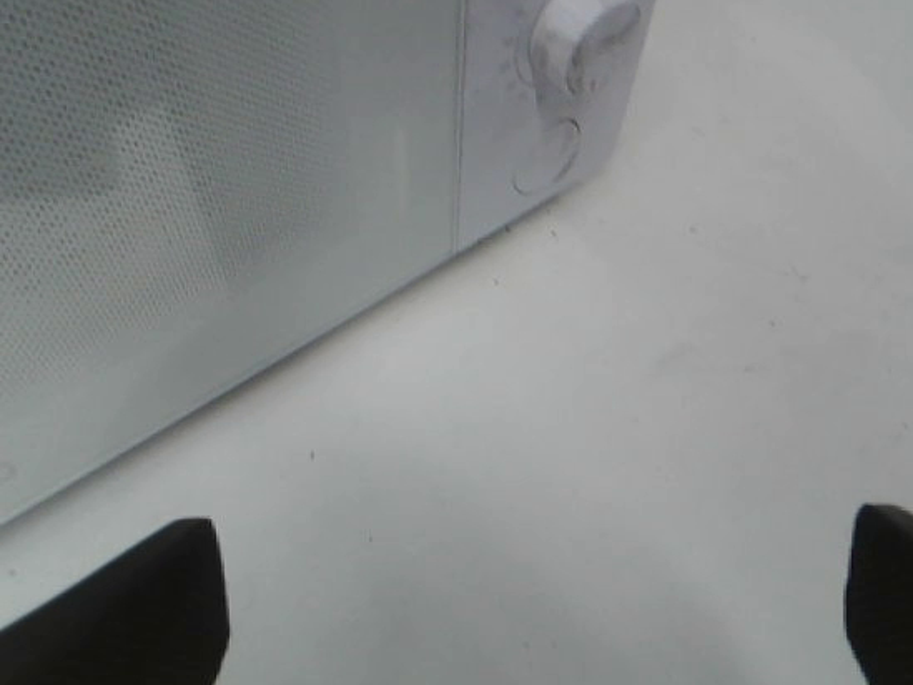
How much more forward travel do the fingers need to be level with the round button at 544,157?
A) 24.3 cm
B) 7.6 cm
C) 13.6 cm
A
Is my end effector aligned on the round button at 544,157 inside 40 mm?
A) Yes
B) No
A
